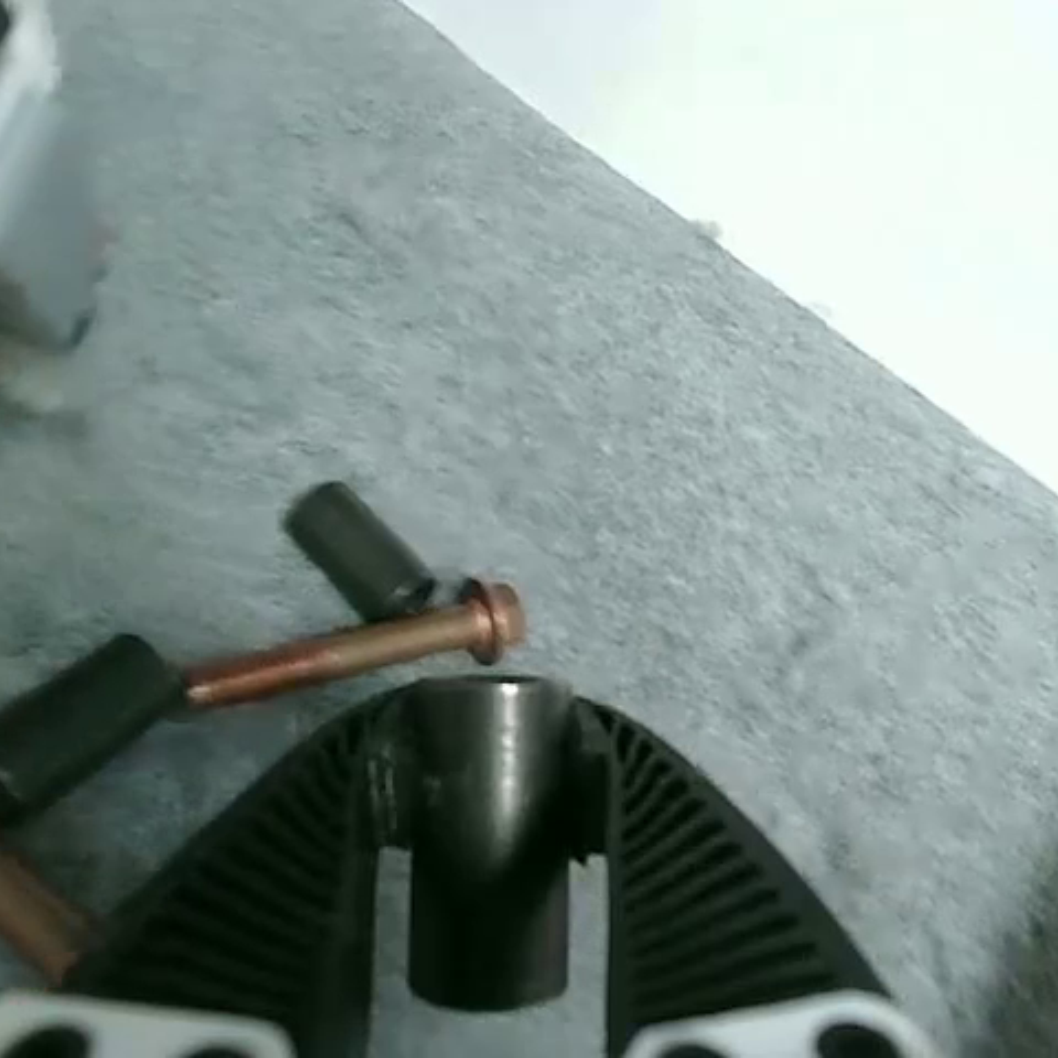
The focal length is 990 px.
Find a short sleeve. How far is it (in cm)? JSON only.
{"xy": [355, 547], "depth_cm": 22.0}
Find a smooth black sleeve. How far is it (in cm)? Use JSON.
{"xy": [477, 849], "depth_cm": 11.4}
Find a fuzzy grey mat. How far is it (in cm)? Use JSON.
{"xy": [697, 441], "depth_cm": 33.0}
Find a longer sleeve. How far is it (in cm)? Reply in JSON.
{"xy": [62, 724], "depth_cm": 16.7}
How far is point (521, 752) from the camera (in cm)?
11.7
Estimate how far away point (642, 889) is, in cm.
9.2
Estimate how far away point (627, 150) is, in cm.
46.7
